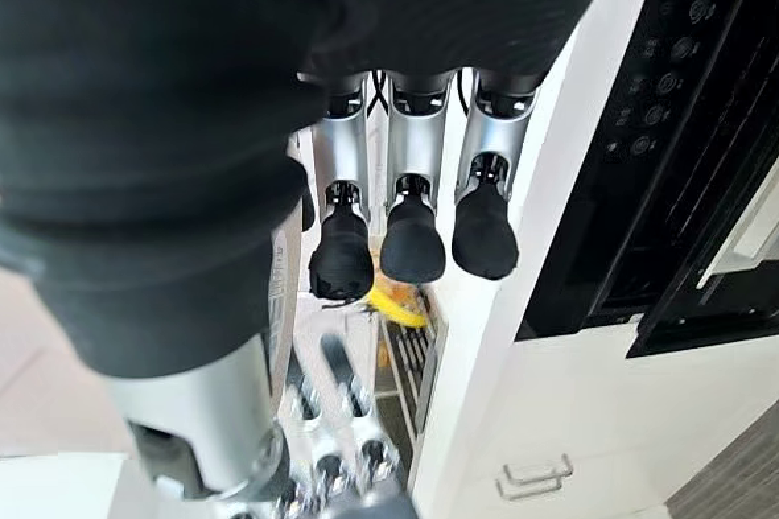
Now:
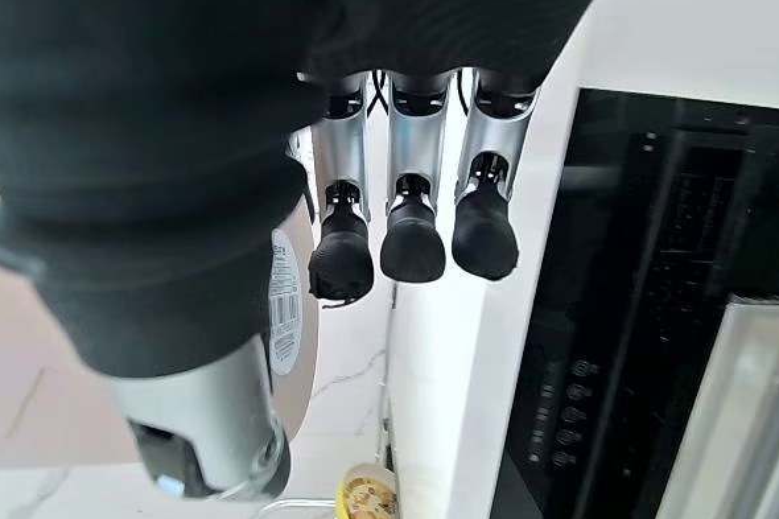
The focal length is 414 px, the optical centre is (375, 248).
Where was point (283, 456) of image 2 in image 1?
on the gripper
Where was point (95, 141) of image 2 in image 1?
on the gripper
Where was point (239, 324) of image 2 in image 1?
on the gripper
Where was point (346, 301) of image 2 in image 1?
on the gripper
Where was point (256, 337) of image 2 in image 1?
on the gripper
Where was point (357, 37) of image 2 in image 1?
on the gripper
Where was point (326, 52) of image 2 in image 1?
on the gripper
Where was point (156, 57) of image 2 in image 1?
on the gripper
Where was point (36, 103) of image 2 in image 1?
on the gripper
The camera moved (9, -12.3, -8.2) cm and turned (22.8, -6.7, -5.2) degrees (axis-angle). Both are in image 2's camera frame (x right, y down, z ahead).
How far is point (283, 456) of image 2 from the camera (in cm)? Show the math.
In image 1: it moves with the camera, so can't triangulate
Depth by eye ~ 9.1 cm
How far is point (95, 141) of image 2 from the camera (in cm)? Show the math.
In image 1: it moves with the camera, so can't triangulate
Depth by eye ~ 4.1 cm
